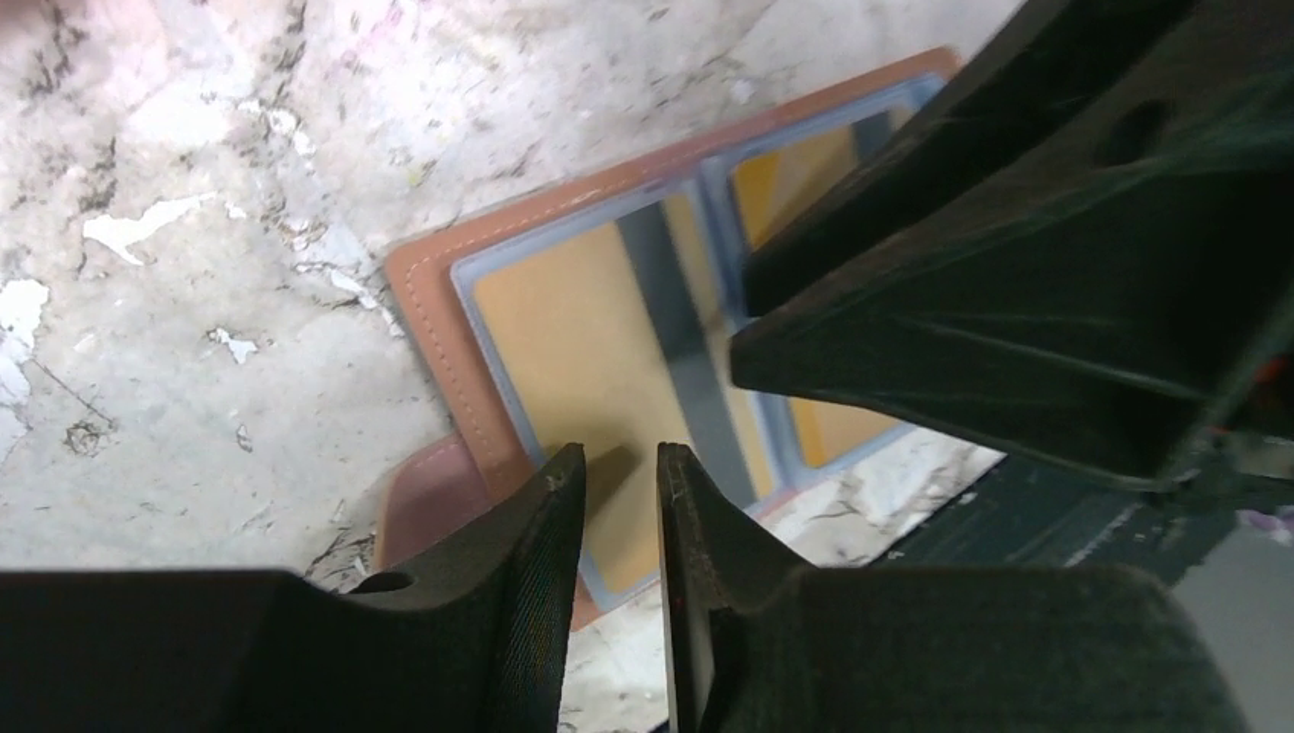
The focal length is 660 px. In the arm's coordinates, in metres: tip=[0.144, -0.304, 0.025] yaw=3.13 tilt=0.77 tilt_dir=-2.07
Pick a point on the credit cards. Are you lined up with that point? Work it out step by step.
Credit cards: pixel (595, 329)
Going straight down, the gripper lands at: (604, 443)
Gap right in the image ≈ -0.002 m
Gap up in the image ≈ 0.028 m
Image right, in the arm's axes = (cos(yaw), sin(yaw)) = (cos(3.13), sin(3.13)) = (-1.000, 0.012)
Image up, in the arm's axes = (-sin(yaw), cos(yaw)) = (-0.012, -1.000)
Move = gap right × image right + gap up × image up = -0.002 × (-1.000, 0.012) + 0.028 × (-0.012, -1.000) = (0.002, -0.028) m
Goal = tip + move = (0.144, -0.304) + (0.002, -0.028) = (0.146, -0.332) m
Distance to move = √(0.002² + (-0.028)²) = 0.028 m
Lined up (within 0.02 m)? 0.028 ≥ 0.02, so no
